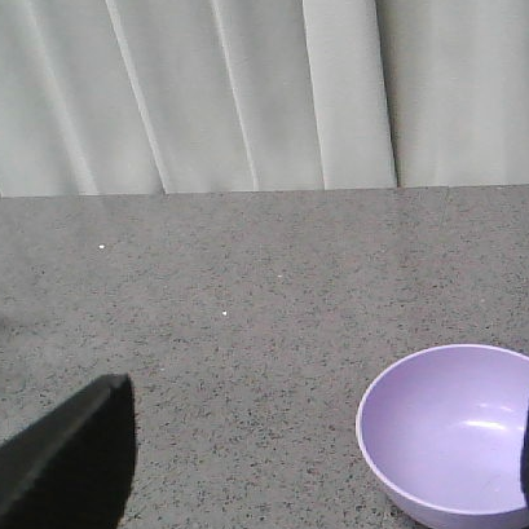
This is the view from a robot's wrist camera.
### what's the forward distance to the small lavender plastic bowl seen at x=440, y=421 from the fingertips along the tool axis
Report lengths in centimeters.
26.4 cm

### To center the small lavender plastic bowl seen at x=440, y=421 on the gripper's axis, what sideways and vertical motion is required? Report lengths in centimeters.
7.4 cm right / 18.3 cm down

